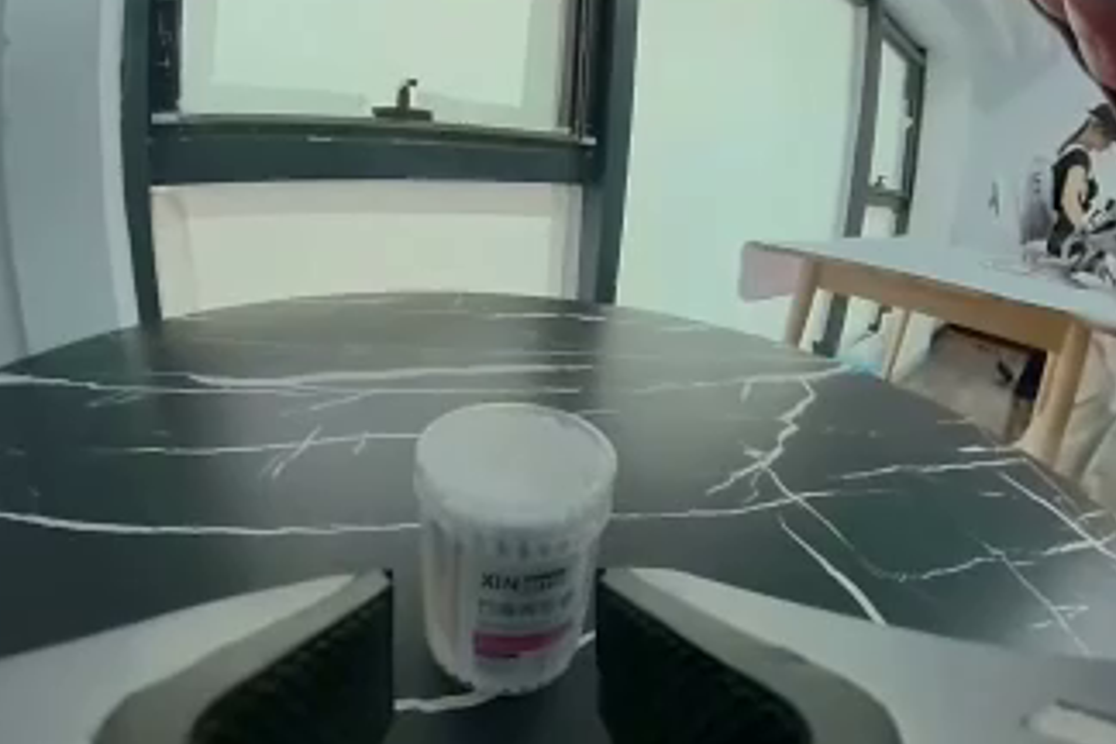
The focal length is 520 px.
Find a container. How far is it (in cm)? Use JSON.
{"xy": [514, 549], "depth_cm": 12.0}
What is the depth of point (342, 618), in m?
0.07
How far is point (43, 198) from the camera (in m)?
0.37
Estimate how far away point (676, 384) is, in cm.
38.1
